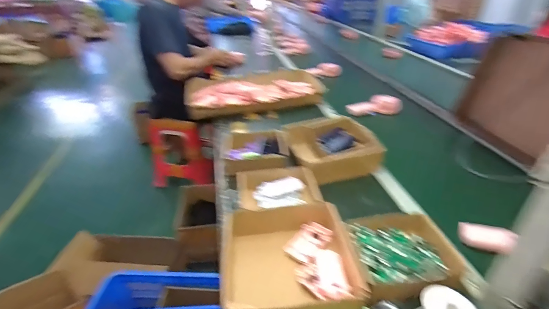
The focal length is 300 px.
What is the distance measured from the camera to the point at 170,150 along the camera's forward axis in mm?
1879

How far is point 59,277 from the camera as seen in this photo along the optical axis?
989mm

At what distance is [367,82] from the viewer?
4.920 feet

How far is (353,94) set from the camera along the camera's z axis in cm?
155.0

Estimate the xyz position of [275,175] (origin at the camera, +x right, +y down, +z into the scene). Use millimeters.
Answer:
(2, 52, 731)

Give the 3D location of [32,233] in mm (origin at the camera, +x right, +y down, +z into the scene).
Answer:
(-1181, 386, 1461)

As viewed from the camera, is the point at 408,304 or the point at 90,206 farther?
the point at 90,206

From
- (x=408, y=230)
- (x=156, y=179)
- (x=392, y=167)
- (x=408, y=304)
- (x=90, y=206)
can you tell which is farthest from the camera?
(x=156, y=179)

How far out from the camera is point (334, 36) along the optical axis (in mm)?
2484

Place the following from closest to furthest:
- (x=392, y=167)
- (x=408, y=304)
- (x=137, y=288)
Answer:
(x=408, y=304) → (x=137, y=288) → (x=392, y=167)

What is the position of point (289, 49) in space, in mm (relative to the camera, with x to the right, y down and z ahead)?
(97, -678, 1926)

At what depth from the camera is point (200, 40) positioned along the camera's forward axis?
2461 millimetres

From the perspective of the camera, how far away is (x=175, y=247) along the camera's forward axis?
1117 mm

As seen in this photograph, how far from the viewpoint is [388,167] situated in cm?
127.7

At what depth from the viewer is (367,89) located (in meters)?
1.51

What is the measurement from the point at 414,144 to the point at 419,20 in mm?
1019

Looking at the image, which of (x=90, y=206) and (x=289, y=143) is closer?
(x=289, y=143)

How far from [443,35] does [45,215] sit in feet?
7.62

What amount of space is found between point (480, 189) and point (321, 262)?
795 millimetres

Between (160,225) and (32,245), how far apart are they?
2.348 feet

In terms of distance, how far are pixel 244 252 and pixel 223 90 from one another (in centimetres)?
69.8

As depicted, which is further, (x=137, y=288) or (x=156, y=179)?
(x=156, y=179)

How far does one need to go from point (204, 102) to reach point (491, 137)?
3.029 feet
